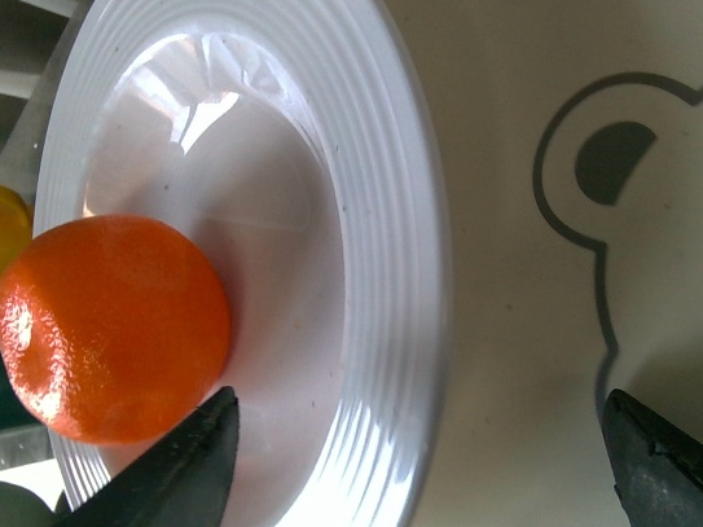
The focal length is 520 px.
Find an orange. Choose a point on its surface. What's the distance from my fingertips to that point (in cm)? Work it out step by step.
Where the fingertips would meet: pixel (417, 404), depth ~ 10.0 cm
Orange: pixel (113, 311), depth ~ 14.8 cm
Forward = object depth - fingertip depth = 14.8 - 10.0 = 4.8 cm
Right of the fingertips ~ -8.4 cm
Down from the fingertips ~ -1.6 cm
Straight-line distance = sqrt(forward**2 + right**2 + down**2) = sqrt(4.8**2 + (-8.4)**2 + (-1.6)**2) = 9.8 cm
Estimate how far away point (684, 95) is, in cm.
9.2
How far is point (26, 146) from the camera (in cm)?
36.4
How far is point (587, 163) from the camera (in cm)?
10.4
